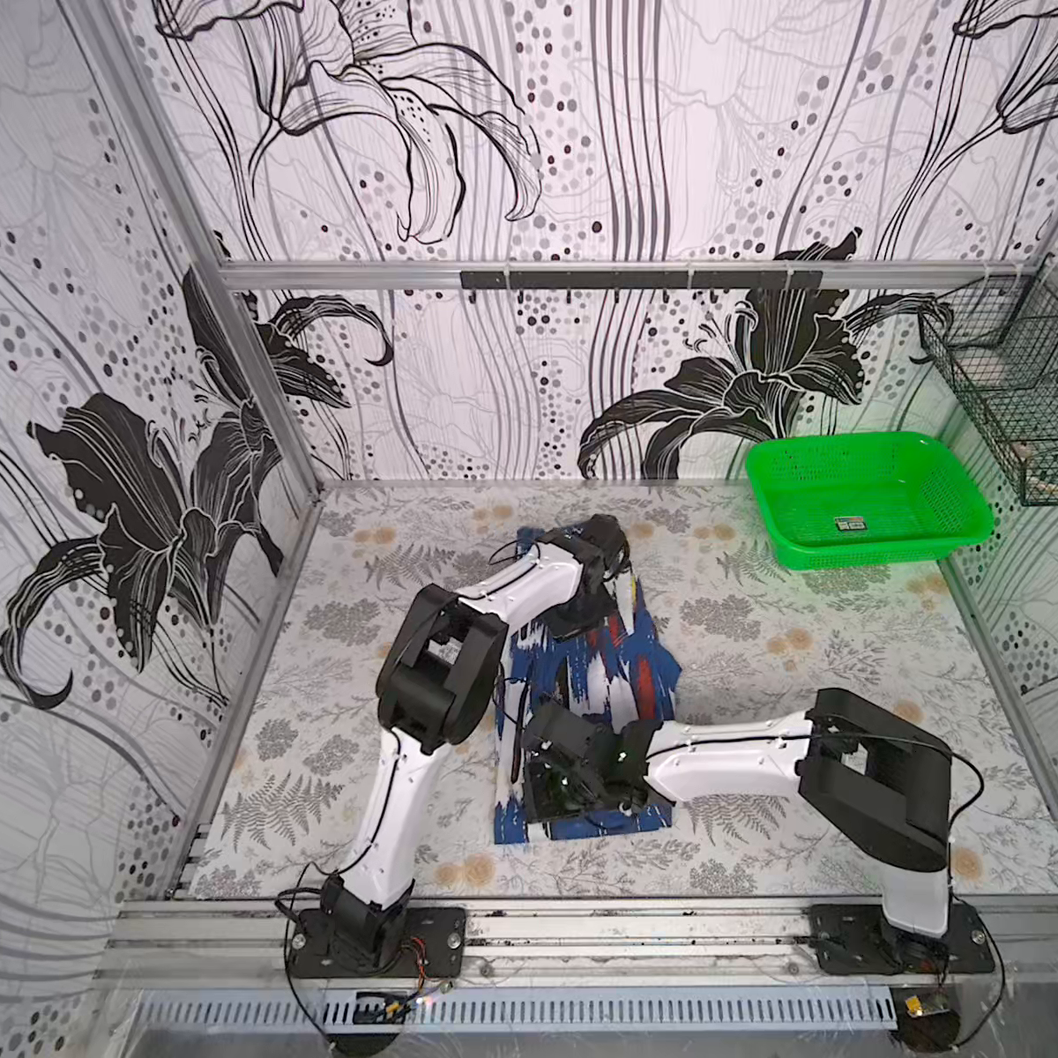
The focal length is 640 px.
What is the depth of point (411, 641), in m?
0.60
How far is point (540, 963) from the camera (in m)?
0.74
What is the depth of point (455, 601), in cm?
61.3
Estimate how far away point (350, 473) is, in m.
1.26
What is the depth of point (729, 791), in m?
0.57
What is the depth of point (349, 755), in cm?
90.8
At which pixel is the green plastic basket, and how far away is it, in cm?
(820, 507), 118.5 cm
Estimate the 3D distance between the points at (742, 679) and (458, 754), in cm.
43.1
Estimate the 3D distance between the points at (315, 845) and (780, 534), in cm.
80.3
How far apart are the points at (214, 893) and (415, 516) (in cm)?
63.9
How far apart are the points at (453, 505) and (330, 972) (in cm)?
73.3
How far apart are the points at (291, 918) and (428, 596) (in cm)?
47.5
